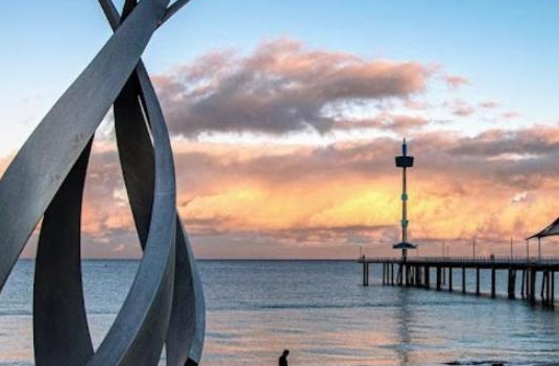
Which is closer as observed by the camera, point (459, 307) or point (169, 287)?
point (169, 287)

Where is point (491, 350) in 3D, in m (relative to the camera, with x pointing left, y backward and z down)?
(-8.43, -38.96, 6.69)

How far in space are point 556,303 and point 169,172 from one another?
69.6 metres

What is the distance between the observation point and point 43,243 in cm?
709

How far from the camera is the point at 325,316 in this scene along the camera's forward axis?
61.1 m

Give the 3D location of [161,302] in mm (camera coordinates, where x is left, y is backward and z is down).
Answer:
(728, -6228, 743)

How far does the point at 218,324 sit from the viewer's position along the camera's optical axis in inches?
2093

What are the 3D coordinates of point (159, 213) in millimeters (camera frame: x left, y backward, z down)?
(783, -6598, 200)

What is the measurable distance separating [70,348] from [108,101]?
1825 mm

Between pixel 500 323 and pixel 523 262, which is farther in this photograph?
pixel 523 262

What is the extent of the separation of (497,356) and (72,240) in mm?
31921

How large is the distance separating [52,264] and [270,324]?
46.4 meters

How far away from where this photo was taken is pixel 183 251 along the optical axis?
7.08 meters

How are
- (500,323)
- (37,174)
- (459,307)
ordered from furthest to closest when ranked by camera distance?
1. (459,307)
2. (500,323)
3. (37,174)

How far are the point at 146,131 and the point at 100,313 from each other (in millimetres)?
61469

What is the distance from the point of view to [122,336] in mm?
6053

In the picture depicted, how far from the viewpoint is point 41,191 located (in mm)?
6079

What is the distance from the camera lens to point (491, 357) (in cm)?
3654

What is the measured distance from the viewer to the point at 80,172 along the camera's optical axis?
23.1 ft

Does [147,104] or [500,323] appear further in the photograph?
[500,323]

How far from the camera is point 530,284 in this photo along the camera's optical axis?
7498 cm

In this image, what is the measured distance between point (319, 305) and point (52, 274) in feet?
224

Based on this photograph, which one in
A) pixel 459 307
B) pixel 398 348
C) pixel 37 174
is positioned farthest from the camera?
pixel 459 307
